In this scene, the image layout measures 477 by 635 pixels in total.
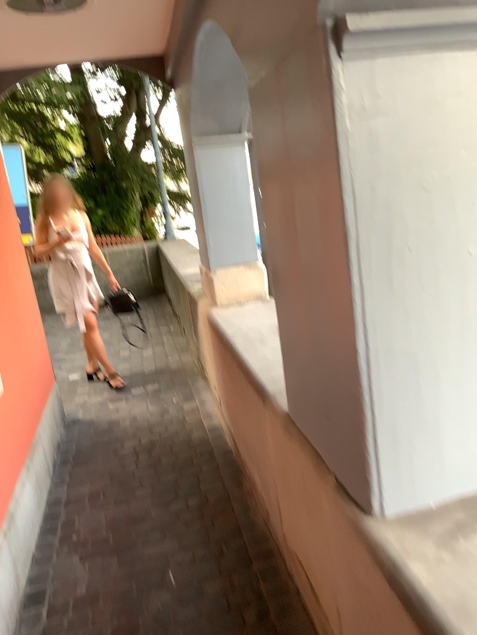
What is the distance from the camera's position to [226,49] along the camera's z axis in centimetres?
230

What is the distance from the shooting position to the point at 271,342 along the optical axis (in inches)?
87.4

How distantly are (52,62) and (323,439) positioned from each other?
2.55m

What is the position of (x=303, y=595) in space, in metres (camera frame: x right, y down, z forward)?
(0.21, 0.91, 1.73)

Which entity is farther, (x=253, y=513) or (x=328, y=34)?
(x=253, y=513)

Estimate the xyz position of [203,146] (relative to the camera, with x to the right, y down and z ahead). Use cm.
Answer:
(-20, -94, 295)

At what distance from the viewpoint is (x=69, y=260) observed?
390 centimetres

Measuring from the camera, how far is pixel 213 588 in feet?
6.36

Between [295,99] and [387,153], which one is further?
[295,99]

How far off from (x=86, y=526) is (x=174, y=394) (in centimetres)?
147

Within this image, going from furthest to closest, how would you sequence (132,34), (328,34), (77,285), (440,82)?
(77,285), (132,34), (440,82), (328,34)

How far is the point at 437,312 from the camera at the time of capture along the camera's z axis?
102 centimetres

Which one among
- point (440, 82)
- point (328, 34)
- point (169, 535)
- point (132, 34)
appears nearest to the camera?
point (328, 34)

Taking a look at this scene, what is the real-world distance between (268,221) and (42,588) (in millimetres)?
1681

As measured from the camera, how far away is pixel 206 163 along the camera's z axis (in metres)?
2.99

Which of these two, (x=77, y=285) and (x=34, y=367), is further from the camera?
(x=77, y=285)

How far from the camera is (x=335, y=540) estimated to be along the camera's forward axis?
1.24 m

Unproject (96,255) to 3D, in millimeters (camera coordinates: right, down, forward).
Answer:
(-1139, -481, 4234)

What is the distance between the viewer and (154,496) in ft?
8.40

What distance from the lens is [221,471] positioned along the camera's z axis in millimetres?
2699

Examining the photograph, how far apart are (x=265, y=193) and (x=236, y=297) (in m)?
1.78

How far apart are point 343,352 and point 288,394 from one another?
0.49 metres

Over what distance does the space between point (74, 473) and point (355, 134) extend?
8.27 ft
